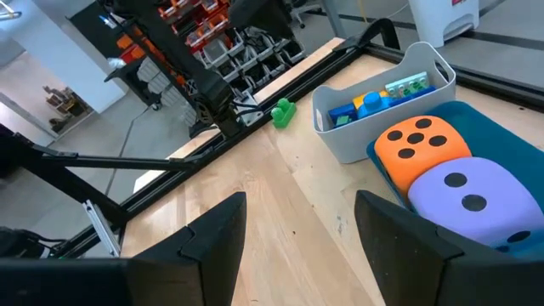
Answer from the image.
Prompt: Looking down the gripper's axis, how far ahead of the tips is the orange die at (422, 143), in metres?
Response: 0.182

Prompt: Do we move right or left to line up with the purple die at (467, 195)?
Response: right

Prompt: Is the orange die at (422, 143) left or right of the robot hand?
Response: right

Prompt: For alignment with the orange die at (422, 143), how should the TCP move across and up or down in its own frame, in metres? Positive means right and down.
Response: (0.148, 0.035)

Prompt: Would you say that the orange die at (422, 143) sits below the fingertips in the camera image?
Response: no

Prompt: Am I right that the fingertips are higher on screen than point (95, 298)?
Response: yes

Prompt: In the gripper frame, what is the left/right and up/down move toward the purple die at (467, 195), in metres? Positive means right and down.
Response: (0.156, 0.058)

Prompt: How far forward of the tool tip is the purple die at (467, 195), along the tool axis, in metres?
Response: 0.110

